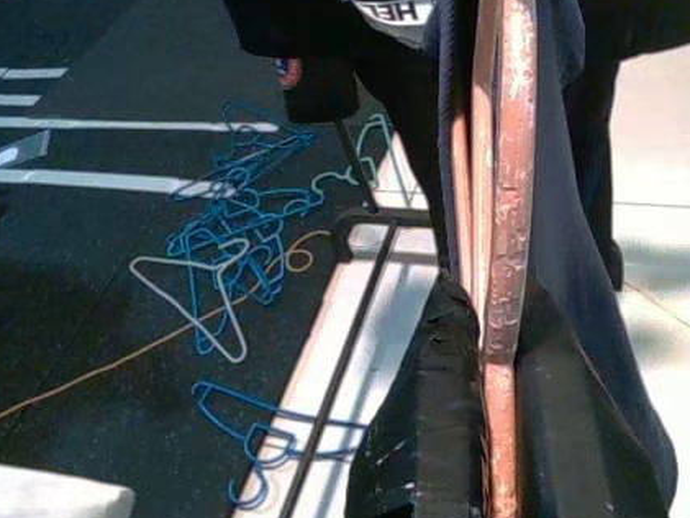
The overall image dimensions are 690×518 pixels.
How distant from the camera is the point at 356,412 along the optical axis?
1.018 m

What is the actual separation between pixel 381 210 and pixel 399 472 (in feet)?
3.484

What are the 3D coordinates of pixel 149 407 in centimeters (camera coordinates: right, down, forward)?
(-30.6, 23.4, 108.3)

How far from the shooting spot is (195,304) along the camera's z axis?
1.205 metres

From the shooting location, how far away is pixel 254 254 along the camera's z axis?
4.114 feet

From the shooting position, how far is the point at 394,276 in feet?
3.856

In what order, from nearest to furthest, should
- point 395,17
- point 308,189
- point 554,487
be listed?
point 554,487 → point 395,17 → point 308,189

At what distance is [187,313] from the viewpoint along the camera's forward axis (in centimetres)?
119.2

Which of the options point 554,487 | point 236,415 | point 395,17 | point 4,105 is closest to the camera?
point 554,487

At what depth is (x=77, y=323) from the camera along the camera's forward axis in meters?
1.232

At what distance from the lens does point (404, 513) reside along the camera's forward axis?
0.063 metres

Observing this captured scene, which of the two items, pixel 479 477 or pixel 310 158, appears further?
pixel 310 158

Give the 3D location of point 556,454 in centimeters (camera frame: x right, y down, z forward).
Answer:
(2.1, 1.9, 6.4)

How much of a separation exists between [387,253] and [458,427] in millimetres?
1137

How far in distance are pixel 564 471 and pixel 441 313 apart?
0.028 meters

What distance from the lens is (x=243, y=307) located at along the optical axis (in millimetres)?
1178

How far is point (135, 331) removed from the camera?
1192 millimetres

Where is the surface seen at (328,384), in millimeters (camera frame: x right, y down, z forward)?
(-24, 197, 1055)

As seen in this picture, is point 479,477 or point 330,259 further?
point 330,259

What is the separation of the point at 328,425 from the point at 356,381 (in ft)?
0.274

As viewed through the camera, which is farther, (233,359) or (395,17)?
(233,359)

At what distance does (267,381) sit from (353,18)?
65.6cm

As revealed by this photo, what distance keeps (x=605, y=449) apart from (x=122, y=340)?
1.199 metres
